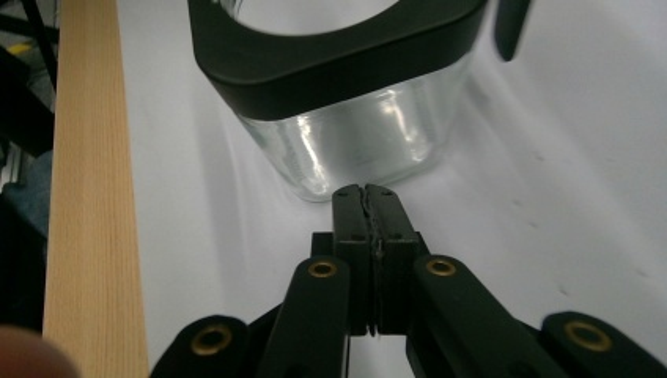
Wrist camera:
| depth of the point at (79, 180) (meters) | 0.200 |
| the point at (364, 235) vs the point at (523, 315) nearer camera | point at (364, 235) |
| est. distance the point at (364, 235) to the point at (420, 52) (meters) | 0.044 |
